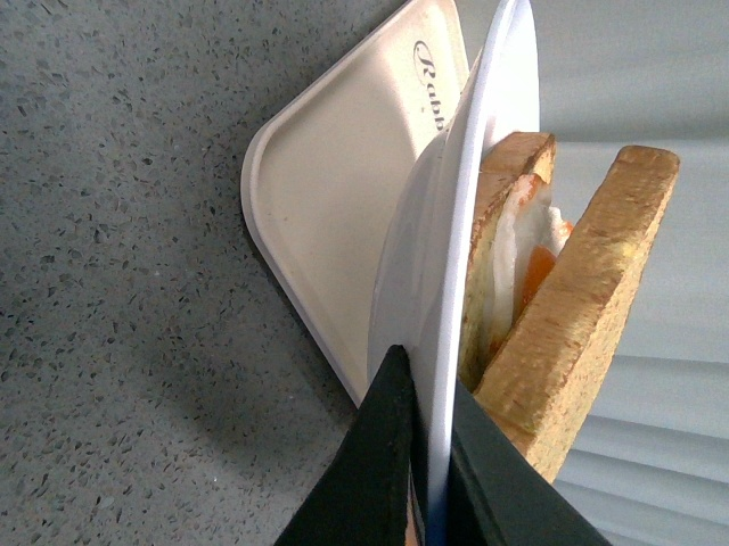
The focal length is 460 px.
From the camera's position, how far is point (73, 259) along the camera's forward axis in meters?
0.12

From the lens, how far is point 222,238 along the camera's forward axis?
0.17 m

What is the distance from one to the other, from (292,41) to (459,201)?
0.542 ft

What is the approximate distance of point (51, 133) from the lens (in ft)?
0.39

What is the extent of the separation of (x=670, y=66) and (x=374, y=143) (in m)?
0.21

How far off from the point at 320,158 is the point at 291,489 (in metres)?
0.16

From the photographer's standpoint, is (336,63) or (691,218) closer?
(336,63)

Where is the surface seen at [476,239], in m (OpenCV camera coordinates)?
(0.029, -0.011, 0.119)

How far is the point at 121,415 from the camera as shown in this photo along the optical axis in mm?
138

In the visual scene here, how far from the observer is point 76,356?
126 mm

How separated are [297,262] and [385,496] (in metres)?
0.15

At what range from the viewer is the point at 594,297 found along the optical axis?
0.386ft

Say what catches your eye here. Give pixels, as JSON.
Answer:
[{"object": "thin plate", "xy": [516, 91]}]

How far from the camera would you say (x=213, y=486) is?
17.2 centimetres

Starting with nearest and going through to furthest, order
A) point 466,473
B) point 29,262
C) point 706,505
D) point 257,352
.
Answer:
point 466,473, point 29,262, point 257,352, point 706,505

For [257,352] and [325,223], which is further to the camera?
[325,223]

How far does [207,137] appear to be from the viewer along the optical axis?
0.528 ft

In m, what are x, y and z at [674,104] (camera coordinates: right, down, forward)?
(0.221, -0.126, 0.321)
